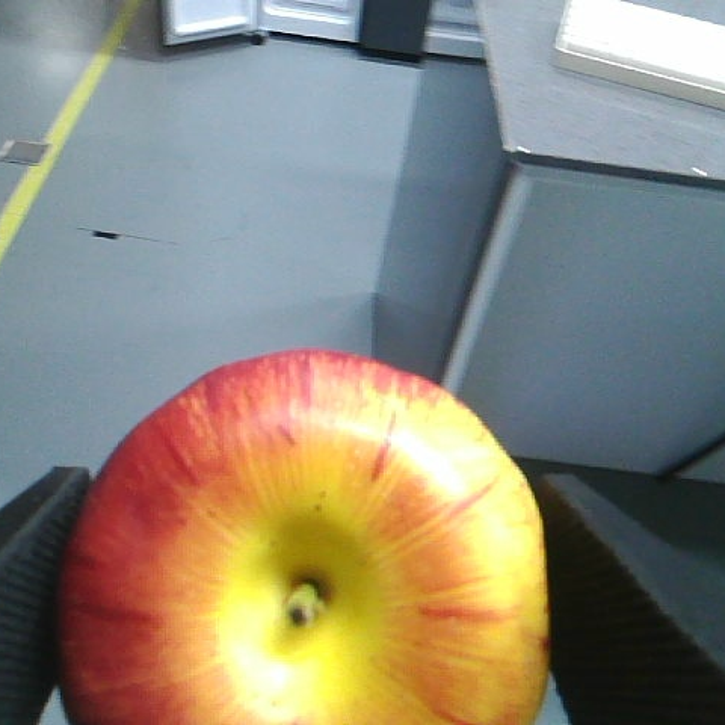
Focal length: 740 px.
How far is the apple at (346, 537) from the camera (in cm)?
10.2
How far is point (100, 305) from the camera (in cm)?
181.5
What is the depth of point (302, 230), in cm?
208.4
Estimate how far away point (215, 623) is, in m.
0.097
